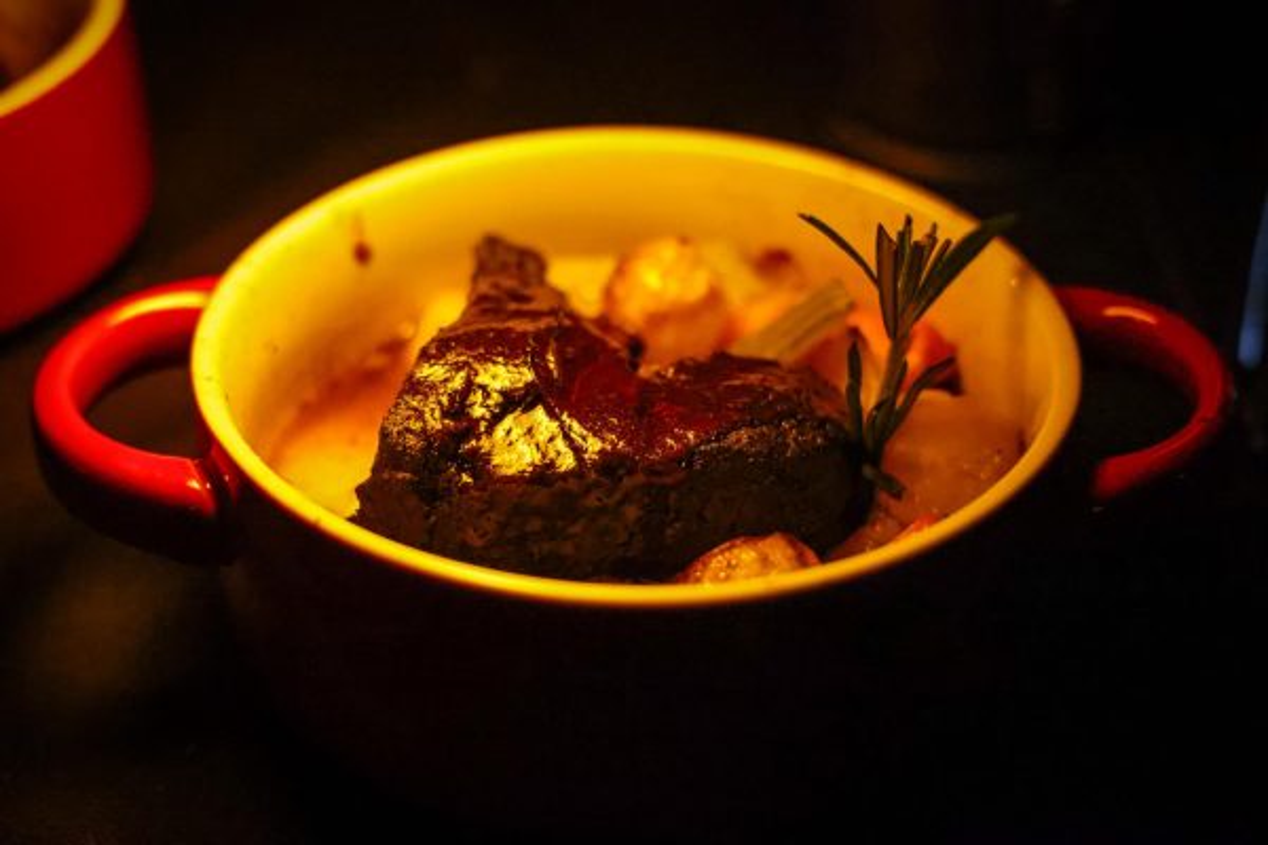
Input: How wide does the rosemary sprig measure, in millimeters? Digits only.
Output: 36
